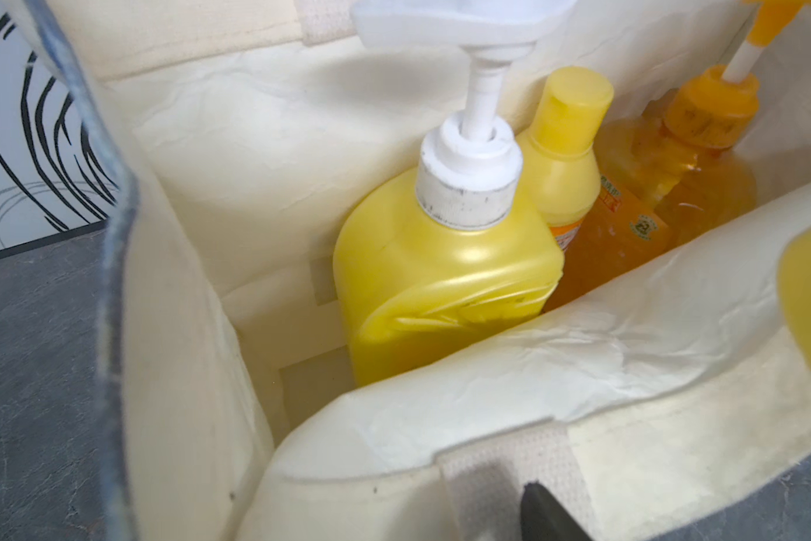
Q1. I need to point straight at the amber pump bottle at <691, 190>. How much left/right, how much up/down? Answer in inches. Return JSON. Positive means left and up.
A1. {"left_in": -6.5, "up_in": 1.2}

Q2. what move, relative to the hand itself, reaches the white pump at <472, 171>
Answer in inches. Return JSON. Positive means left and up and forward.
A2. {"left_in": -0.9, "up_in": 2.4, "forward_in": 2.4}

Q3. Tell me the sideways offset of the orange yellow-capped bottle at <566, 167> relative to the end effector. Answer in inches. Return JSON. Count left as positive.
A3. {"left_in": -3.0}

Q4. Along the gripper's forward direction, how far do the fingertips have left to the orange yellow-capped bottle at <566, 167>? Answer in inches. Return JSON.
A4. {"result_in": 4.6}

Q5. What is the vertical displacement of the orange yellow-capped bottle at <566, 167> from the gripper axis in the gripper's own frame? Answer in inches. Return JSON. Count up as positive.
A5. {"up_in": 2.0}

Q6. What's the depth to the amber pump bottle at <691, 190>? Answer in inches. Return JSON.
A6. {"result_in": 8.6}

